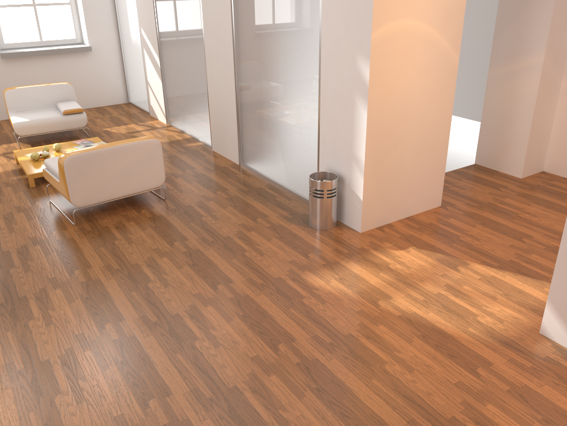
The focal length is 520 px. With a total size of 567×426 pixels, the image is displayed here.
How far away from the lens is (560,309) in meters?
3.02

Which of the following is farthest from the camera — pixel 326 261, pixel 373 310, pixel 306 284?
pixel 326 261

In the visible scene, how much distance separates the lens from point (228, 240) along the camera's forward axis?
4.35 m

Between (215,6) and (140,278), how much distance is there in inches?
129

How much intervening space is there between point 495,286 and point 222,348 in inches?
77.3

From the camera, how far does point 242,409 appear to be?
2.65m

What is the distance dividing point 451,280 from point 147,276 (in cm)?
222

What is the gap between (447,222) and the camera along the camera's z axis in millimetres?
4600

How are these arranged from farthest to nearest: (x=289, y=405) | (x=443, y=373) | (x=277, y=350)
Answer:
(x=277, y=350), (x=443, y=373), (x=289, y=405)

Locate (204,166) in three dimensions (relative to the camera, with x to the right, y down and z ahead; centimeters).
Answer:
(-93, -54, 605)

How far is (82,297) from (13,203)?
6.92 feet

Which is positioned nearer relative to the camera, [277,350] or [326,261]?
[277,350]

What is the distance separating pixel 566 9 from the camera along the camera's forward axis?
4.97 m

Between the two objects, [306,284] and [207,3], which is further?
[207,3]

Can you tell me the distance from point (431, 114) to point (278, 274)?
1.93 m

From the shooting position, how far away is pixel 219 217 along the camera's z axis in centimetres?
477

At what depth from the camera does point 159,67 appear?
750 cm

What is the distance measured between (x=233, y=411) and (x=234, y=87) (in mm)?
3900

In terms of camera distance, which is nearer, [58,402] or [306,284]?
[58,402]

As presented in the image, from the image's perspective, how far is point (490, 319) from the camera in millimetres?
3312

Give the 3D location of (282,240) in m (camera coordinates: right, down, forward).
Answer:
(-0.01, 0.23, 4.33)

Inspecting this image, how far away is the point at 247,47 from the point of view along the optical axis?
17.5 ft

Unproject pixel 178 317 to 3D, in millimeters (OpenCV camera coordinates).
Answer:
(-680, 680, 3374)
